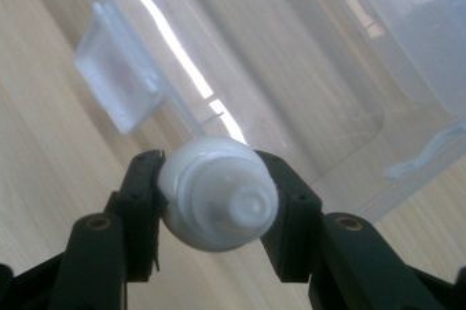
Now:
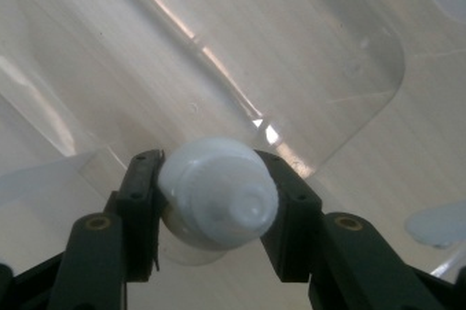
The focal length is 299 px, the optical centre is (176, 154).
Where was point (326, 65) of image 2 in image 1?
[340, 110]
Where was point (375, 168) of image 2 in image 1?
[364, 175]
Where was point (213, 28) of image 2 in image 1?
[279, 78]
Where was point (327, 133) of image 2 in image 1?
[338, 149]
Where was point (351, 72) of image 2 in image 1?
[353, 116]
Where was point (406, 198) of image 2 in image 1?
[382, 198]
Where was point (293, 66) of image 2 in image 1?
[321, 107]
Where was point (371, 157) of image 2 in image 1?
[362, 168]
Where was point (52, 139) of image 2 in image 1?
[175, 123]
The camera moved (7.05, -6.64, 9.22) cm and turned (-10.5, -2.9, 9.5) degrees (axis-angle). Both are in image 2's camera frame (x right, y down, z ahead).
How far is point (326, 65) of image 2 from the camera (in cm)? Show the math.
Same point in image 1: (340, 110)
Lens distortion: small
Corrected for the turn = (340, 110) rotated by (10.5, 2.9, -9.5) degrees = (355, 19)
Shift in y = 19 - 65 = -46 px
Pixels from centre = 19 - 154 = -135 px
Depth = (focal length · move down - pixels from centre · move ahead) / shift = (299 · (-6.64) - (-135) · 9.22) / (-46) = (-1985.36 - (-1244.7)) / (-46) = -740.66 / (-46) = 16.1 cm
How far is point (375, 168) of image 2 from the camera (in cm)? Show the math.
Same point in image 1: (364, 175)
Lens distortion: small
Corrected for the turn = (364, 175) rotated by (10.5, 2.9, -9.5) degrees = (385, 86)
Shift in y = 86 - 168 = -82 px
Pixels from centre = 86 - 154 = -68 px
Depth = (focal length · move down - pixels from centre · move ahead) / shift = (299 · (-6.64) - (-68) · 9.22) / (-82) = (-1985.36 - (-626.96)) / (-82) = -1358.4 / (-82) = 16.6 cm
